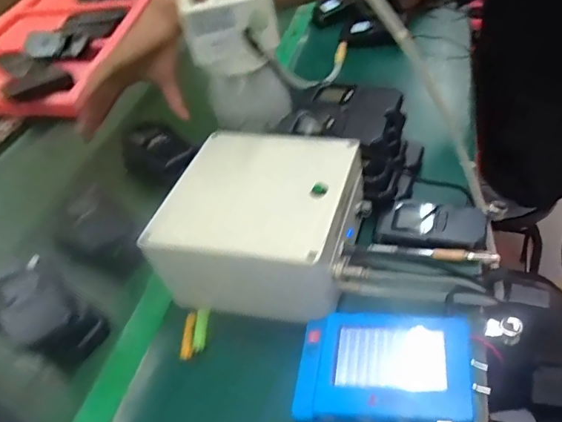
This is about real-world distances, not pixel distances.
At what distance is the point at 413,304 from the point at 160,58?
0.460 meters

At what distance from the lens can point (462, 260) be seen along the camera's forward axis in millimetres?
445

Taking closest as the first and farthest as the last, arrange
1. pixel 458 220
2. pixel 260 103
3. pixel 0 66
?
pixel 458 220, pixel 260 103, pixel 0 66

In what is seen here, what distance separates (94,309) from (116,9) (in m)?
0.779

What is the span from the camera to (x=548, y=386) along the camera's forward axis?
0.626m

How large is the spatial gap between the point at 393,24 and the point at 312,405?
13.40 inches

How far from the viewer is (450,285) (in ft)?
1.311

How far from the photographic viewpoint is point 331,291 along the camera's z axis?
0.408m

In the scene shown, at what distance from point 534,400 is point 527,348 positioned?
8.1 cm

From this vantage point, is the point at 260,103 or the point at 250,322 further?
the point at 260,103

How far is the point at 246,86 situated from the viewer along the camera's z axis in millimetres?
514

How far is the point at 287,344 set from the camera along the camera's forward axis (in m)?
0.428

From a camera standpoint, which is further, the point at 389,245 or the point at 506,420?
the point at 506,420

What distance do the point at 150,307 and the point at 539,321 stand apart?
1.955 ft

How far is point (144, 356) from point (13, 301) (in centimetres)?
13.0

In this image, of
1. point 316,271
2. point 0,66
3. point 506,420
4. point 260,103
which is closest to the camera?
point 316,271

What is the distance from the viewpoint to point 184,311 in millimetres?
460

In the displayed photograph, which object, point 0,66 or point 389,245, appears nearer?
point 389,245

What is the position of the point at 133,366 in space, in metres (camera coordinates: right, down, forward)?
(-0.133, 0.146, 0.435)

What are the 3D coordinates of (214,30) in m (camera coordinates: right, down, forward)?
(-0.056, -0.160, 0.454)

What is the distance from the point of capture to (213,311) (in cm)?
44.0

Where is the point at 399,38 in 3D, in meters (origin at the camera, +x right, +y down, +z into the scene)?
(0.113, -0.157, 0.434)

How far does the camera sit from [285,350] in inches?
16.85
